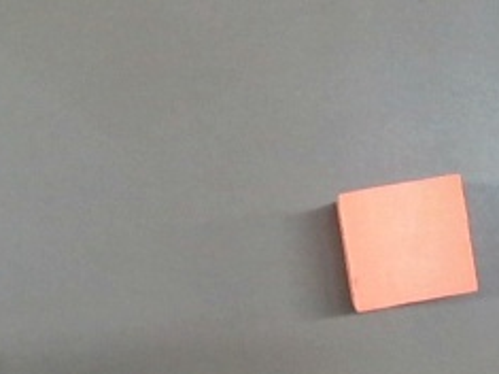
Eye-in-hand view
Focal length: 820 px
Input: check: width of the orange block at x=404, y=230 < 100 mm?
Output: Yes.
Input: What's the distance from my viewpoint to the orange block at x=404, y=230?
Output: Somewhere near 40.7 cm.
